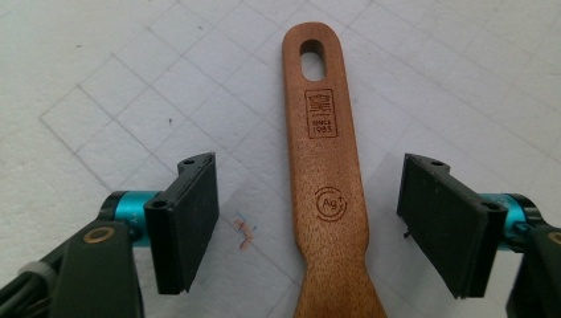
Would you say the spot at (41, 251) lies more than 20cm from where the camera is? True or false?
False.

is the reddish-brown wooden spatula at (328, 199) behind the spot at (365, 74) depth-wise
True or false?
False.

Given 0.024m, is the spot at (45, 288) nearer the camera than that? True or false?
False.

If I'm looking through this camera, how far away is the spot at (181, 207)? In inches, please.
2.6in.

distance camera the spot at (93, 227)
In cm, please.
6.2cm.

